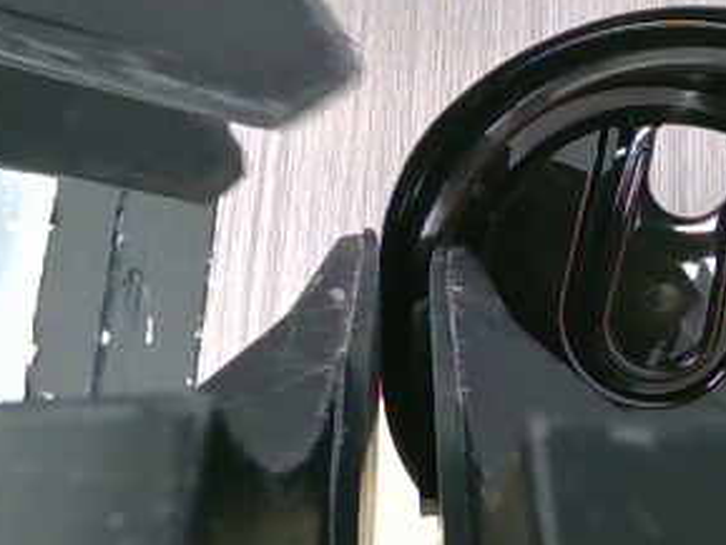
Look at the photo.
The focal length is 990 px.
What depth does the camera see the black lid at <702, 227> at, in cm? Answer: 15.1 centimeters
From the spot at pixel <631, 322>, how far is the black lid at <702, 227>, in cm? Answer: 1.9 centimeters
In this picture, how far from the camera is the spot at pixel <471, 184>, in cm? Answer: 14.2 centimeters
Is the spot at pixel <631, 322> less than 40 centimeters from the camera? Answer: yes
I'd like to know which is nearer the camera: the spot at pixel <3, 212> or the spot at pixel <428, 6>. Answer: the spot at pixel <428, 6>
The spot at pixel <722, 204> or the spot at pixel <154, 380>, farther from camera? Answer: the spot at pixel <154, 380>
